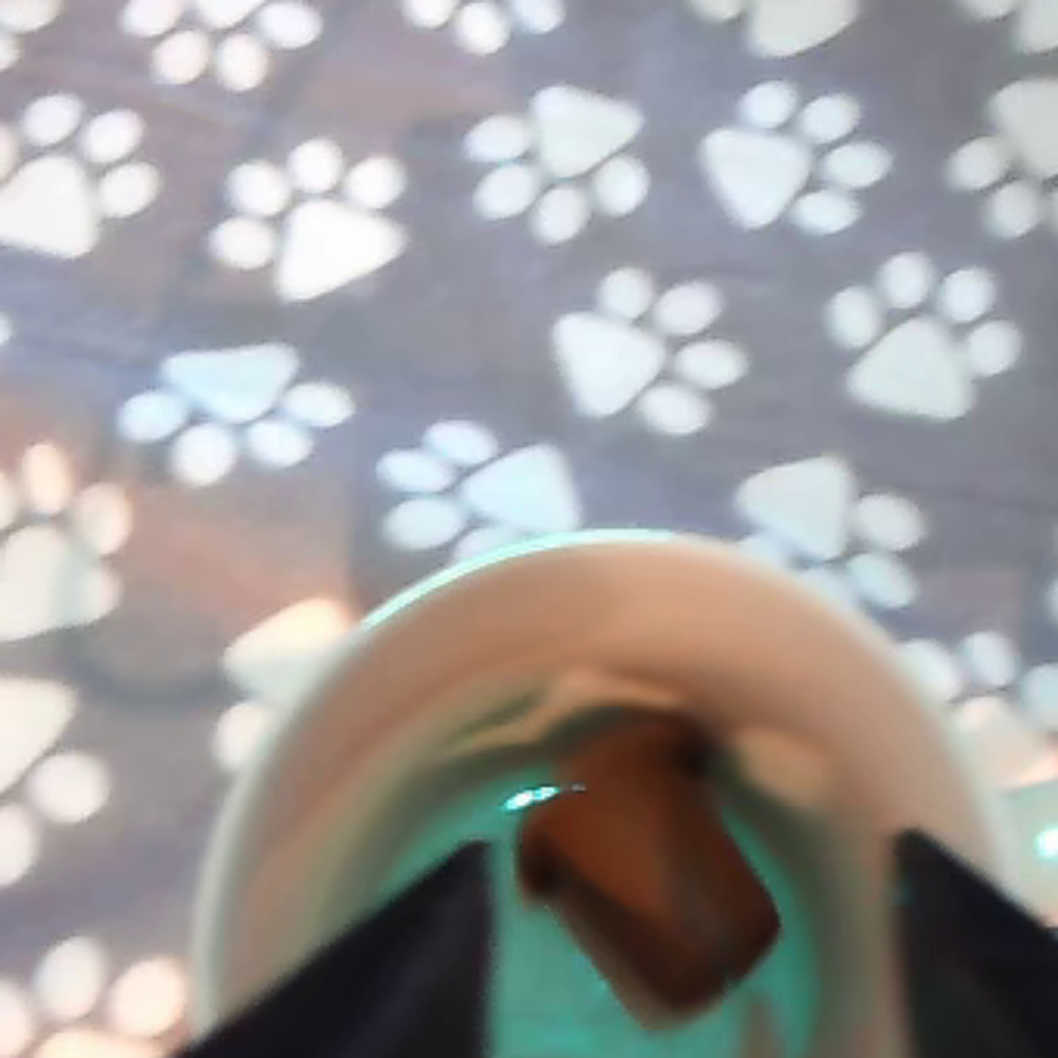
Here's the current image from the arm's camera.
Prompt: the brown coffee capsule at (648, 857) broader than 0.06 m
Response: nope

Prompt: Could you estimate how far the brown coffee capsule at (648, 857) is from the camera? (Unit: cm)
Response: It's 20 cm away.

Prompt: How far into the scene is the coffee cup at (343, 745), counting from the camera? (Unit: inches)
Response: About 6 in.

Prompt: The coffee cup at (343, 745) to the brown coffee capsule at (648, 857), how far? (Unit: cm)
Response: About 5 cm.

